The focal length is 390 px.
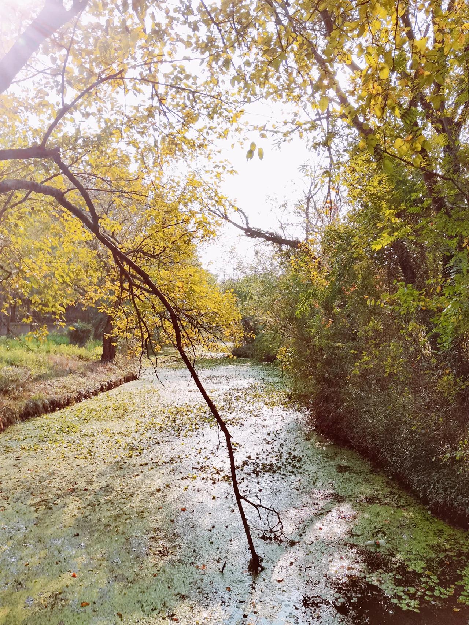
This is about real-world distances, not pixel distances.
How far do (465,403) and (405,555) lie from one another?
1.55m

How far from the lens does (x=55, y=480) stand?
4.95 metres

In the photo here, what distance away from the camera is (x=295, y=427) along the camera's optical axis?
7789 millimetres

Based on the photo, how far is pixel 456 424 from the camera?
3.94 metres

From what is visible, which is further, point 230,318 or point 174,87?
point 230,318

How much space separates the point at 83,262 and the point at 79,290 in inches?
174

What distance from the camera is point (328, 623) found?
8.71 feet

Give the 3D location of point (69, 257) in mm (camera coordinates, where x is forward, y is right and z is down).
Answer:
(7129, -3010, -1005)

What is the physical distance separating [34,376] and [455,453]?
8.84 m

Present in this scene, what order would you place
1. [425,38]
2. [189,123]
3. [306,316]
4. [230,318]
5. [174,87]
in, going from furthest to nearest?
[230,318] > [306,316] > [189,123] > [174,87] > [425,38]

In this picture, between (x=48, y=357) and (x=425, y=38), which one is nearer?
(x=425, y=38)

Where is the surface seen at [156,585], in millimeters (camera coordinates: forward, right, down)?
(3014, -600, 2108)

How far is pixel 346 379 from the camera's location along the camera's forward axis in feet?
20.4

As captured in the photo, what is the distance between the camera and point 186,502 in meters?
4.46

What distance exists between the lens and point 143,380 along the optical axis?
43.8ft

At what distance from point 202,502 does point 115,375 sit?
27.6ft

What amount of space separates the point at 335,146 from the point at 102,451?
5.79 meters

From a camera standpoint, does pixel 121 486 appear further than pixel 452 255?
Yes

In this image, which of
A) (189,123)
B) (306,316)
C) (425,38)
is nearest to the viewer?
(425,38)

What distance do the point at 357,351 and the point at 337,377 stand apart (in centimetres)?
109

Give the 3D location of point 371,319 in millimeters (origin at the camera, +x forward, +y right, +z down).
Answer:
(5168, 1809, 94)

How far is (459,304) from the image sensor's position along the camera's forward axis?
3.04 metres

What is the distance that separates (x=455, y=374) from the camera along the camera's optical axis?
4.00 meters
